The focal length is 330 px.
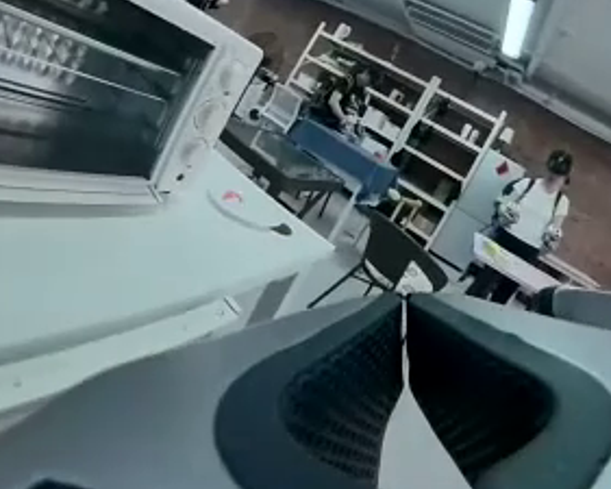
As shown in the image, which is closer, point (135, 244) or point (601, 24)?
point (135, 244)

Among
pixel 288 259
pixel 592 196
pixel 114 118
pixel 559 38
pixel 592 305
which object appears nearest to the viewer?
pixel 592 305

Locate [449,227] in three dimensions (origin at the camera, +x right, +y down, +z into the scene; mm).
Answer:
(1705, -146, 3767)

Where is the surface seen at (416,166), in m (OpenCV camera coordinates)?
(1.405, -0.967, 3.983)

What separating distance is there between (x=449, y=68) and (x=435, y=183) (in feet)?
5.515

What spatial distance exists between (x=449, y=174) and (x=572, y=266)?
2.100 meters

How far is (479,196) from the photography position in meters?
3.567

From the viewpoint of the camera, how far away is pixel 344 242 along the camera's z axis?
3066mm

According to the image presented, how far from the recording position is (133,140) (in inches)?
17.61

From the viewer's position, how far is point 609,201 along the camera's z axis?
311.2 centimetres

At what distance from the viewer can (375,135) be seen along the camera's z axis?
416.0 centimetres

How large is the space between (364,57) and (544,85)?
2.603 metres

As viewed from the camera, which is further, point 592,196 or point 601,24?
point 592,196

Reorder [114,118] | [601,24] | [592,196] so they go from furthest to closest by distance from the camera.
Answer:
1. [592,196]
2. [601,24]
3. [114,118]

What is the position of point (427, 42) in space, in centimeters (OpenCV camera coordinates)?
(164.1, -281.6, 379.3)

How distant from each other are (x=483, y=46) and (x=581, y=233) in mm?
2839

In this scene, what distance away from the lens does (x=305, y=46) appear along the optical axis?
170.68 inches

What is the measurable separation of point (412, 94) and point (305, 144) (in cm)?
219.5

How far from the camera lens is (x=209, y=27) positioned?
35.7 cm

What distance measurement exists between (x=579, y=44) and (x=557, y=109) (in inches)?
47.88

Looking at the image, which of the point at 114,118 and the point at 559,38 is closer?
the point at 114,118

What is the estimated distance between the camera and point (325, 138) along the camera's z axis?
2.633m

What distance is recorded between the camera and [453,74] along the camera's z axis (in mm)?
3729
